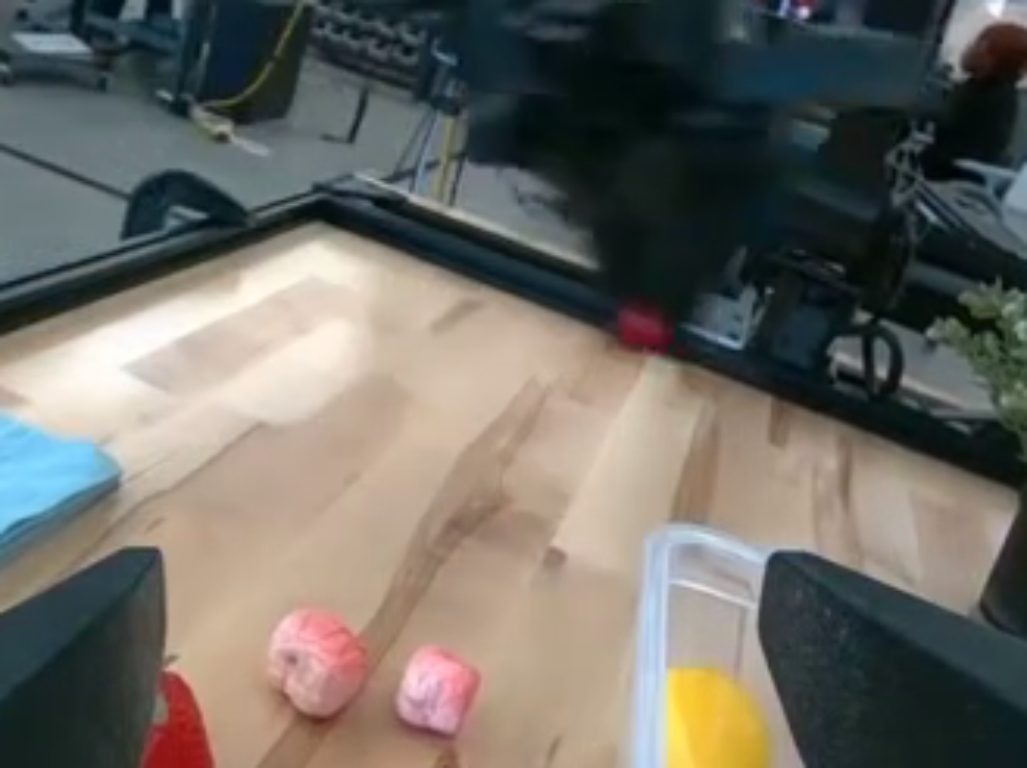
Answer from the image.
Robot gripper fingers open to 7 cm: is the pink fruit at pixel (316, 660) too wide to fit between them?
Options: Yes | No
No
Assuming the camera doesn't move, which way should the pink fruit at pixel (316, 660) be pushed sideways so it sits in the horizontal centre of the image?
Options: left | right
right
